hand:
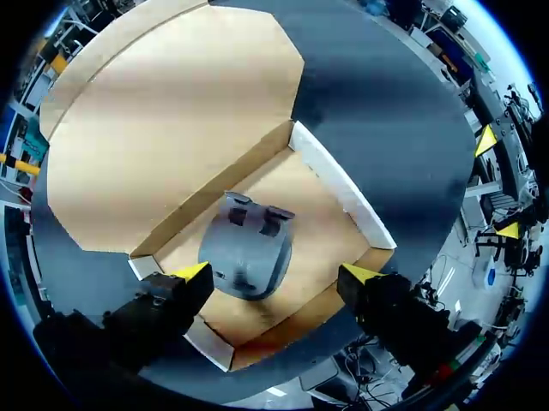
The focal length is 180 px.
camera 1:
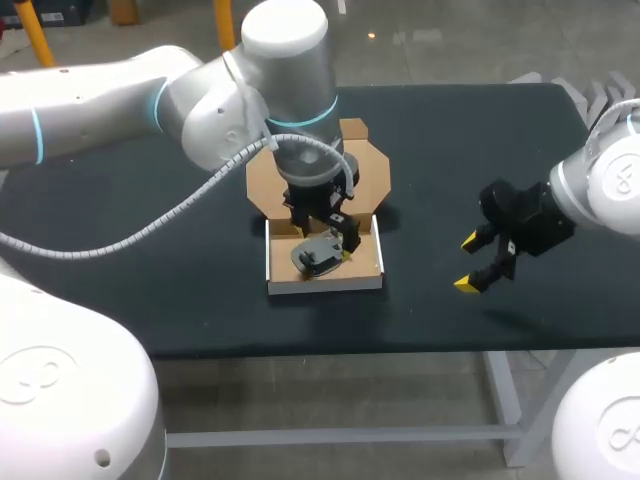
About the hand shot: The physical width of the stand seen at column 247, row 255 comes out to 7.8 cm.
